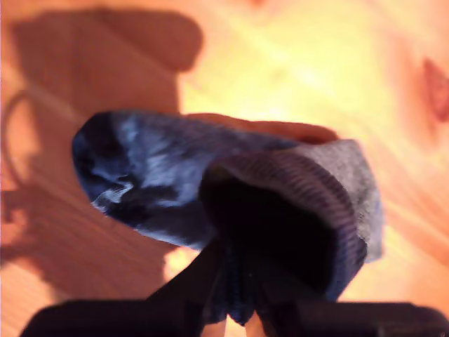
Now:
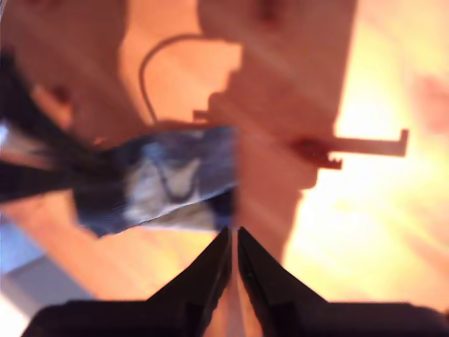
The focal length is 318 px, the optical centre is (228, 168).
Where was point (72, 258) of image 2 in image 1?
out of view
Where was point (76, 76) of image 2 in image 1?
out of view
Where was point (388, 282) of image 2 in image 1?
[398, 294]
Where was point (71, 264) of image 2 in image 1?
out of view
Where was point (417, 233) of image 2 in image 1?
[422, 232]
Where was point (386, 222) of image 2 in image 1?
[392, 226]
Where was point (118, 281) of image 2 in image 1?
out of view
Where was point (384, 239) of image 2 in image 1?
[391, 246]
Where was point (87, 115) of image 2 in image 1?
out of view
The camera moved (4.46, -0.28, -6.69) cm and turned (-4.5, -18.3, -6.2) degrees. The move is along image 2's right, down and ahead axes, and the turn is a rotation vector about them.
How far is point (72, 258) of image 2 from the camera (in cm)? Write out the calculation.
In image 1: out of view, so can't triangulate
Depth by eye ≈ 31.0 cm
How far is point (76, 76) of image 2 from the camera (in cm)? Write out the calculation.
In image 1: out of view, so can't triangulate
Depth by eye ≈ 26.8 cm
